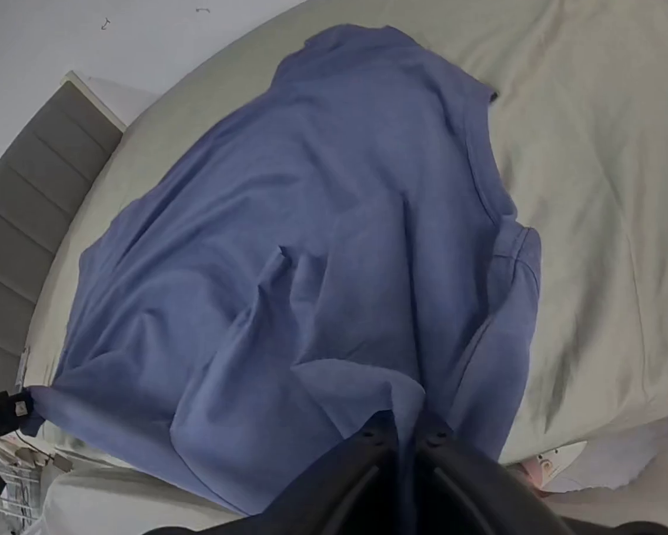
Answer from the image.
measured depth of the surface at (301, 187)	0.26 metres.
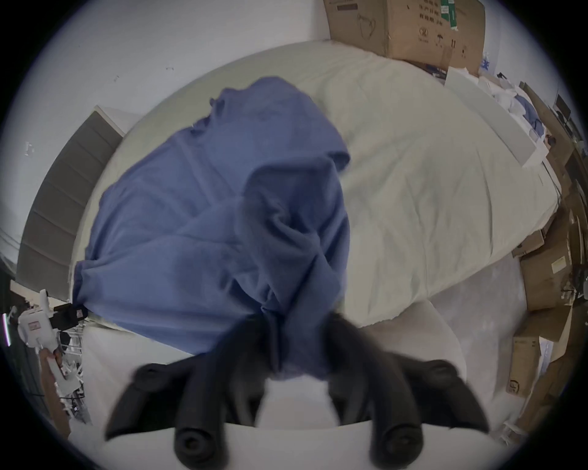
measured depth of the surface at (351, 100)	0.20 metres.
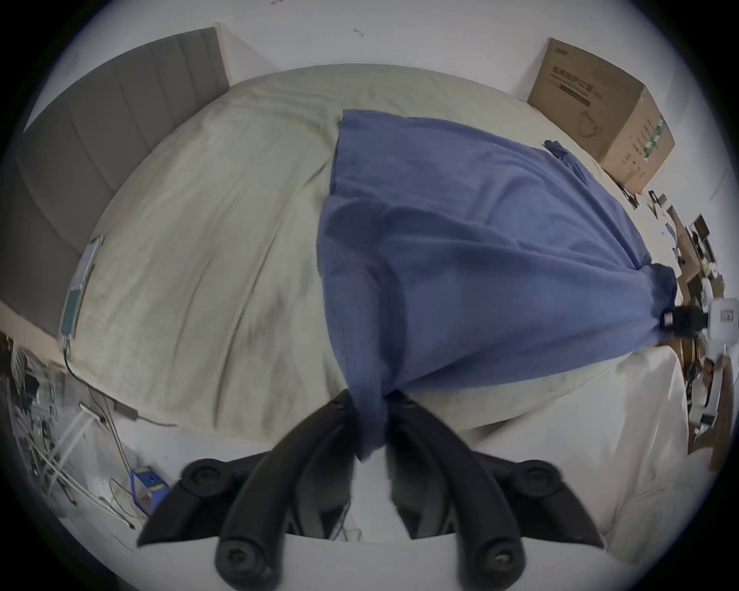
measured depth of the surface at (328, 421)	0.07 metres.
